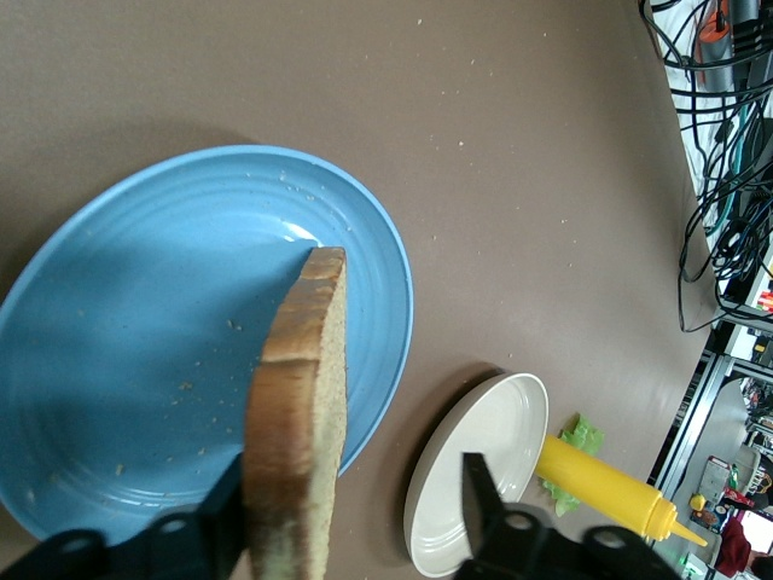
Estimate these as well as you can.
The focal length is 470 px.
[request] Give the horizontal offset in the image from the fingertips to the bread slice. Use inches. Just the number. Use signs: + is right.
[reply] -0.4
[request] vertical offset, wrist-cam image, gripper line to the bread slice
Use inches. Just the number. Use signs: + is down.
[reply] -1.6
